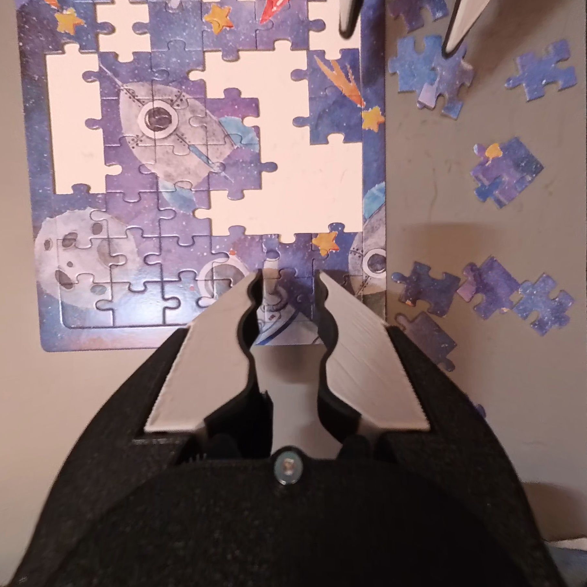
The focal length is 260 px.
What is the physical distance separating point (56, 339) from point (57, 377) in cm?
2.4

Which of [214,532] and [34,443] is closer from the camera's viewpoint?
[214,532]

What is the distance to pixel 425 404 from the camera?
2.65 inches

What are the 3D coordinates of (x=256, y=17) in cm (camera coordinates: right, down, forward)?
(-2.1, -16.4, 15.8)

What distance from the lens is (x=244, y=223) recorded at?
164mm

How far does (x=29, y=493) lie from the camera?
0.164 metres

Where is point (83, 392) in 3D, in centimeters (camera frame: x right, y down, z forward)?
(-13.2, 6.2, 16.3)

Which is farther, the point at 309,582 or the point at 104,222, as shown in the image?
the point at 104,222

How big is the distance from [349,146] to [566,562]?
12.08 inches

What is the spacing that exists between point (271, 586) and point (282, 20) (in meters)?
0.237

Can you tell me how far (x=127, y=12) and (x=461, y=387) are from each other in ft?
1.006

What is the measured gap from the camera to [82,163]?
6.26 inches

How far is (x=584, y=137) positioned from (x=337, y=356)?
0.219m

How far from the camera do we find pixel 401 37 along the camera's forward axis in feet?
0.525

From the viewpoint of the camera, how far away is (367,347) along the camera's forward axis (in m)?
0.085

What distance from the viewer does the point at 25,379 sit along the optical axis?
0.162 metres

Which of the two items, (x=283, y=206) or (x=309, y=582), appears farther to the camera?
(x=283, y=206)

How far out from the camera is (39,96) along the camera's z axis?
15.7 cm

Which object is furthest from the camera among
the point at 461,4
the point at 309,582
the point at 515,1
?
the point at 515,1

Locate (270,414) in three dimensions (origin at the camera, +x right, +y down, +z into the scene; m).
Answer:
(-0.014, 0.078, 0.166)

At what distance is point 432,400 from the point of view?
68 millimetres

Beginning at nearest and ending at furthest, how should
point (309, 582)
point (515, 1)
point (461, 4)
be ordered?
point (309, 582)
point (461, 4)
point (515, 1)

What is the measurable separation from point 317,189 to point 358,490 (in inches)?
6.04
